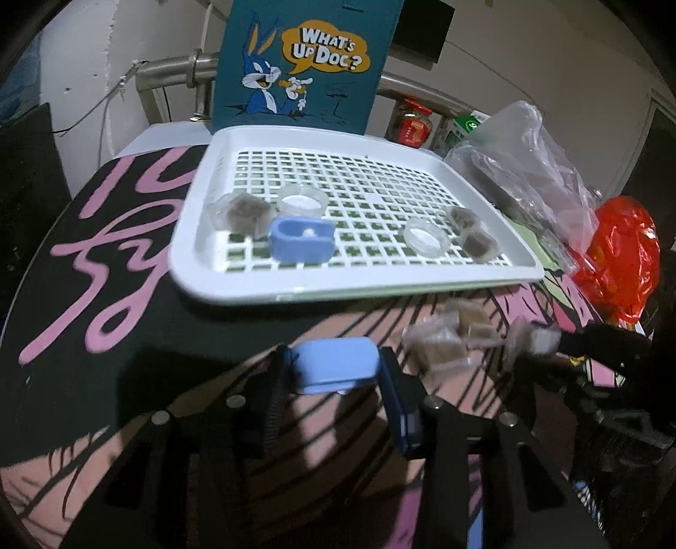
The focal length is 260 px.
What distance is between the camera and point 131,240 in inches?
6.03

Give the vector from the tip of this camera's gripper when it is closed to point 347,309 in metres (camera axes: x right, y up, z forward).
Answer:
(0.008, 0.020, 0.031)

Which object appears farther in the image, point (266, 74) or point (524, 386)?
point (266, 74)

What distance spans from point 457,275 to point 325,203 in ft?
0.381

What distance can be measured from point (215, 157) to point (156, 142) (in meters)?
0.215

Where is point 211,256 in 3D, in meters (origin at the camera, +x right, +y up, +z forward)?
(-0.076, 0.017, 0.145)

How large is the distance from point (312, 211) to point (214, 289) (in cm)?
11.0

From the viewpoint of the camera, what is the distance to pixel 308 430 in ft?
0.356

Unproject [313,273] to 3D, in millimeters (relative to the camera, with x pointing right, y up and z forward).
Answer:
(-10, 6, 123)

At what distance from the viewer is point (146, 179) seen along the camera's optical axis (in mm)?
207

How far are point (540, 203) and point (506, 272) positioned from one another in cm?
29.7

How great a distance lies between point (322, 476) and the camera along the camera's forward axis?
3.72 inches

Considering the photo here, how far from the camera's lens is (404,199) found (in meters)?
0.258

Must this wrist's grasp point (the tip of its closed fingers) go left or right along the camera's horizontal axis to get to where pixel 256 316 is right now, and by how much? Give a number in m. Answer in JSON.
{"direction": "left", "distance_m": 0.044}

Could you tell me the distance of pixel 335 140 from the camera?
296 mm

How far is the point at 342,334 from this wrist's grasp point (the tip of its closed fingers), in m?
0.020

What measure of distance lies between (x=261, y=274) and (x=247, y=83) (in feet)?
1.182

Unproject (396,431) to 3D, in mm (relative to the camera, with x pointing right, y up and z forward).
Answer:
(20, -47, 72)

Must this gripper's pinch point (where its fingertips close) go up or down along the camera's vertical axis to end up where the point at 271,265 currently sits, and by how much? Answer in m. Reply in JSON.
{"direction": "up", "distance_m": 0.047}

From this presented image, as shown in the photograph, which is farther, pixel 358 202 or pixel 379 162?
pixel 379 162

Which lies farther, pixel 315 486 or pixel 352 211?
pixel 352 211

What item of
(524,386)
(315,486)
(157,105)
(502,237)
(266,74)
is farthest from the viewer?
(157,105)

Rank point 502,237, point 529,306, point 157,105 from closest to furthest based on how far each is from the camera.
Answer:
point 529,306 < point 502,237 < point 157,105

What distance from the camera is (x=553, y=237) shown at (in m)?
0.308

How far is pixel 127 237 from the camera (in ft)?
0.502

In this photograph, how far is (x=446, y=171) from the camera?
32.5 centimetres

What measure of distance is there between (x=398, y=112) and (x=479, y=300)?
0.441 m
